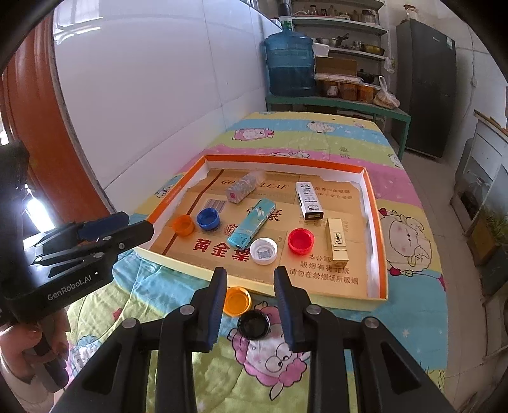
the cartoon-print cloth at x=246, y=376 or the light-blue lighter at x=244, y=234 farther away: the light-blue lighter
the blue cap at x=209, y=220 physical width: 3.1 centimeters
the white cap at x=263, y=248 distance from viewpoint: 22.2 centimeters
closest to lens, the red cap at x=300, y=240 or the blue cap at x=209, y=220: the red cap
